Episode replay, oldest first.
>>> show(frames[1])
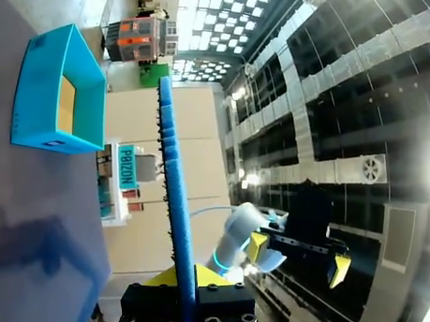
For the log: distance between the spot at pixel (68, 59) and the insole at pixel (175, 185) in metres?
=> Close to 0.66 meters.
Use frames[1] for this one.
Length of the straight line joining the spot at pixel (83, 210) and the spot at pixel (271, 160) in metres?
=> Estimated: 5.83 meters.
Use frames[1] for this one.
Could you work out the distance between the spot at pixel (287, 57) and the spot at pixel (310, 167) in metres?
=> The distance is about 3.12 meters.
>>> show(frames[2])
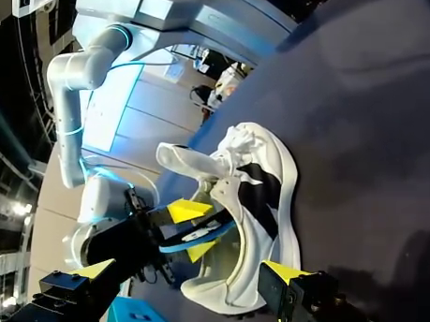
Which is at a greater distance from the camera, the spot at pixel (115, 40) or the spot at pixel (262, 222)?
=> That would be the spot at pixel (115, 40).
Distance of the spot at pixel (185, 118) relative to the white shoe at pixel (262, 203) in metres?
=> Somewhere around 2.74 meters.
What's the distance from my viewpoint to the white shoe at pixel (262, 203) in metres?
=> Depth: 0.20 meters.
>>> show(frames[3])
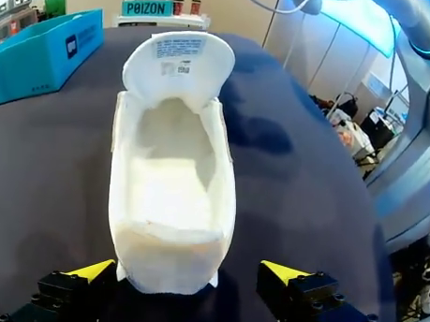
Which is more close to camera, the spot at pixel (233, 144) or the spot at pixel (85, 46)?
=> Looks like the spot at pixel (233, 144).
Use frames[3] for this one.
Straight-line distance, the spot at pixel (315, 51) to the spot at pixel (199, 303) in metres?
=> Roughly 2.60 meters in a straight line.
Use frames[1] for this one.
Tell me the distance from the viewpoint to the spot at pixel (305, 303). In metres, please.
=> 3.93 meters, roughly.
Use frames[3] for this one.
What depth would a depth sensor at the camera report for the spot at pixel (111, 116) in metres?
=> 0.28 meters or so.
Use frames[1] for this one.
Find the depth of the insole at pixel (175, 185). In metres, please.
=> Around 0.08 meters.
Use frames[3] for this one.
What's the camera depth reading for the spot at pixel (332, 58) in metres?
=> Its depth is about 1.93 meters.
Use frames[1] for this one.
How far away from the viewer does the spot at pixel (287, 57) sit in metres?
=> It's roughly 4.85 meters from the lens.
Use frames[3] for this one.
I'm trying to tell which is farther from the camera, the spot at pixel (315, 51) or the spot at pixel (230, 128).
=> The spot at pixel (315, 51), I'd say.
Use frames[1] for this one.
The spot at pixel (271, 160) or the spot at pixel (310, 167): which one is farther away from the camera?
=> The spot at pixel (271, 160), it's more distant.
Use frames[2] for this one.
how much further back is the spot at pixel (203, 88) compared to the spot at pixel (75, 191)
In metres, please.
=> 0.98 meters farther.
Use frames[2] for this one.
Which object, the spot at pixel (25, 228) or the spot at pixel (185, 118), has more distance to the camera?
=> The more distant is the spot at pixel (25, 228).
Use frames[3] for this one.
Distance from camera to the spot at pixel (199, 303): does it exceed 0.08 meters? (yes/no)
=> yes
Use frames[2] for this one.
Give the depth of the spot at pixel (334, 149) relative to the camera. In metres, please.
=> Its depth is about 0.21 meters.
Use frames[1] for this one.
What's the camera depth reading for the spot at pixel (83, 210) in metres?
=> Roughly 0.67 meters.
